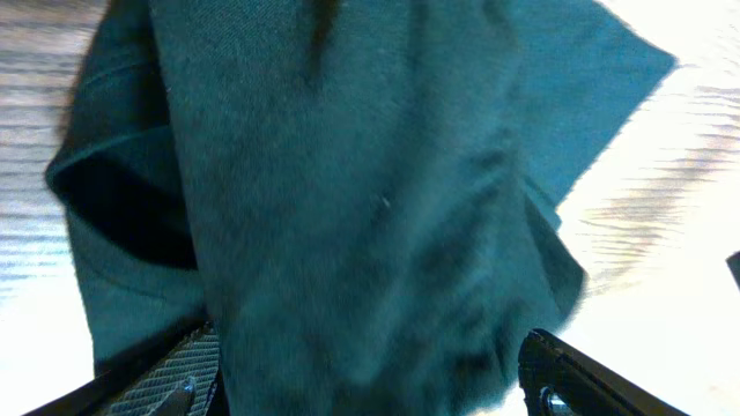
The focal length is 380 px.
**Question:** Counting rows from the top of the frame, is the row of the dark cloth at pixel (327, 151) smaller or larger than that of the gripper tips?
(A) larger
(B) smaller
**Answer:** B

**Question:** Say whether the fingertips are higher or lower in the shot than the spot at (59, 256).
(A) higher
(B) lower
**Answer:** B

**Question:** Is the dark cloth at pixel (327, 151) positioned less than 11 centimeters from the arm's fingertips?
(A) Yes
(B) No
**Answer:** A

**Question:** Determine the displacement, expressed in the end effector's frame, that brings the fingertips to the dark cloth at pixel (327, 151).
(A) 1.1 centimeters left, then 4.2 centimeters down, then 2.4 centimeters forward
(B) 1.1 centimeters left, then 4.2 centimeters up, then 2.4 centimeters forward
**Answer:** B

